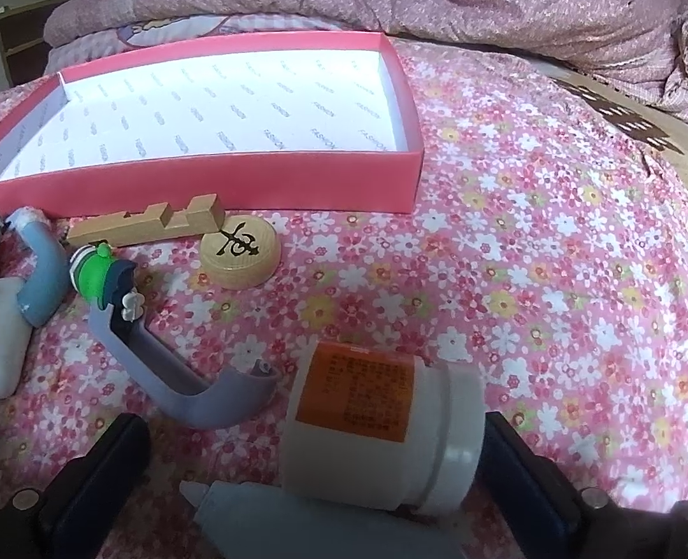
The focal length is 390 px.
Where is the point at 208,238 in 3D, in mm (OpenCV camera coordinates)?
(-52, -16, 143)

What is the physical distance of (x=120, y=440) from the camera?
81mm

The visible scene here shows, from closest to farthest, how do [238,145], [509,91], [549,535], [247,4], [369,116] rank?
[549,535] < [238,145] < [369,116] < [509,91] < [247,4]

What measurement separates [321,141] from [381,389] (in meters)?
0.155

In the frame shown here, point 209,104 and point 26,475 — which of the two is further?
point 209,104

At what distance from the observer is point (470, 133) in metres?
0.217

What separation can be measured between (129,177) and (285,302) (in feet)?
0.284

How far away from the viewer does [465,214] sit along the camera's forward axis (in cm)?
17.2

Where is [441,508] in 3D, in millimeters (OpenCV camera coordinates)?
(24, 52, 78)

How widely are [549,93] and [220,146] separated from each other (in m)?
0.329

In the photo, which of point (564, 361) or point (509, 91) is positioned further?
point (509, 91)

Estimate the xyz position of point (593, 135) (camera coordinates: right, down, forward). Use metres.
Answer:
(0.206, -0.120, 0.258)

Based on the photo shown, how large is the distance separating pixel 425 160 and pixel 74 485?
0.201 metres

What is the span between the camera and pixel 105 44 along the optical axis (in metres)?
0.630

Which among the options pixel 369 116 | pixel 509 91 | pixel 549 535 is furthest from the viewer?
pixel 509 91

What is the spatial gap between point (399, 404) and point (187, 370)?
75mm

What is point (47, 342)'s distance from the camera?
0.121 metres

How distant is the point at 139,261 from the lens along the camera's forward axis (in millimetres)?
148

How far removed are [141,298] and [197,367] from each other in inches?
1.23

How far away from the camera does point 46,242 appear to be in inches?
5.19

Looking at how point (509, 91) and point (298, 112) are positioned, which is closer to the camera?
point (298, 112)

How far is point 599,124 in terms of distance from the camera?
265mm

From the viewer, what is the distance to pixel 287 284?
145 millimetres
